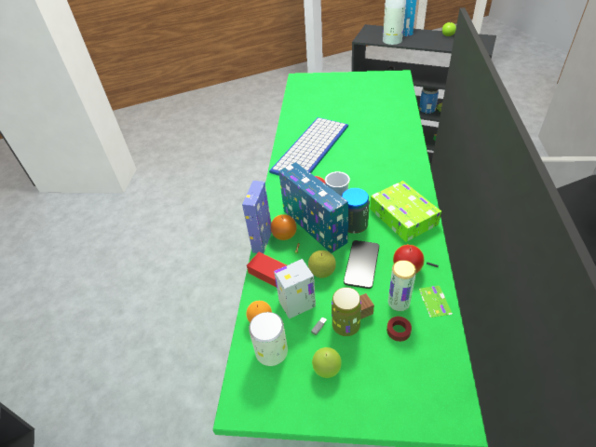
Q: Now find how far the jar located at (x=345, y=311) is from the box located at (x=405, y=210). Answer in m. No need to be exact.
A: 0.4
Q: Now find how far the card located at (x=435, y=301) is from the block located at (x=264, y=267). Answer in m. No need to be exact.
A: 0.4
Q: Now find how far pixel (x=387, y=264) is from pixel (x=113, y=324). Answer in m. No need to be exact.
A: 1.5
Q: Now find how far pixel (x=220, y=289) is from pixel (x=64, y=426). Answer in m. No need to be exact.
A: 0.8
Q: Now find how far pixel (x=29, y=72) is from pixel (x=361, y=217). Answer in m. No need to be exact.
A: 2.0
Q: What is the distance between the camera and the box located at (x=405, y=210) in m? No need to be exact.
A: 1.2
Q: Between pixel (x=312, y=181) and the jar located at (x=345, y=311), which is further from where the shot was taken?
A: pixel (x=312, y=181)
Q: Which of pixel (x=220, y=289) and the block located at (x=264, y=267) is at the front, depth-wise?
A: block located at (x=264, y=267)
